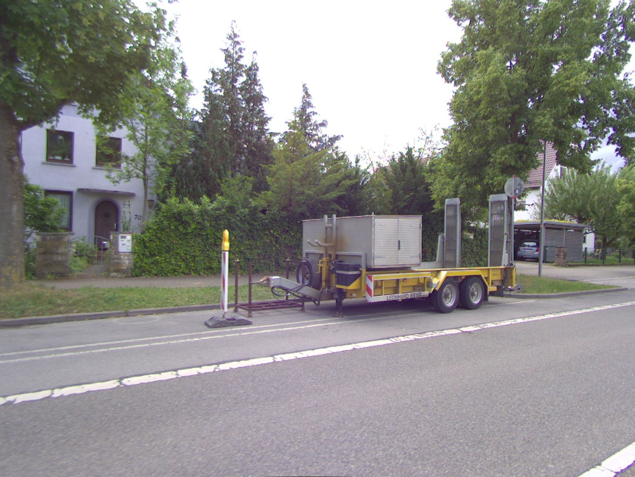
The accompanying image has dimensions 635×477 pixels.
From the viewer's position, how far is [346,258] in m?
8.08

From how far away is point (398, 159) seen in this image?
1900cm

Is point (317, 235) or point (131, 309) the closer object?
point (131, 309)

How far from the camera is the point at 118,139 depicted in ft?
59.1

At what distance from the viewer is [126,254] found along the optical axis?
11.6m

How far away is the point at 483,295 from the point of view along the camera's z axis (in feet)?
31.9

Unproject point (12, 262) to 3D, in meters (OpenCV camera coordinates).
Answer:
(-5.98, 0.46, 7.57)

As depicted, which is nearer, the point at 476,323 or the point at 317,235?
the point at 476,323

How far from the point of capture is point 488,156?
13397 millimetres

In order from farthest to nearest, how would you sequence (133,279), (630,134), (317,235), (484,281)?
(630,134) → (133,279) → (484,281) → (317,235)

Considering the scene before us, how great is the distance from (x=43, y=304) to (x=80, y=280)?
3.25 meters

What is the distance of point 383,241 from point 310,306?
2.29 meters

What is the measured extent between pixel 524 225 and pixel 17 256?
106 feet

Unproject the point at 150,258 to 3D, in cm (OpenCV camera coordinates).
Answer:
(-513, 58, 1190)

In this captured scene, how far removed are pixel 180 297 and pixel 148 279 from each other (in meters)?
2.75

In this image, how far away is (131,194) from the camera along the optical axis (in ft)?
60.0

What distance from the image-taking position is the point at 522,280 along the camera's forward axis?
14563 mm

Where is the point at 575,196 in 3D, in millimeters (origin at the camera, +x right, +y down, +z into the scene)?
(19535, -3055, 30010)

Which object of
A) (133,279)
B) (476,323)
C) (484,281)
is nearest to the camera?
(476,323)

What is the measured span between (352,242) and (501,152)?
7954 mm

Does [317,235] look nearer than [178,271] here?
Yes

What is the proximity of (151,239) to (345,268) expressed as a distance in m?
7.19

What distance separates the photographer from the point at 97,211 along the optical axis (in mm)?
17926
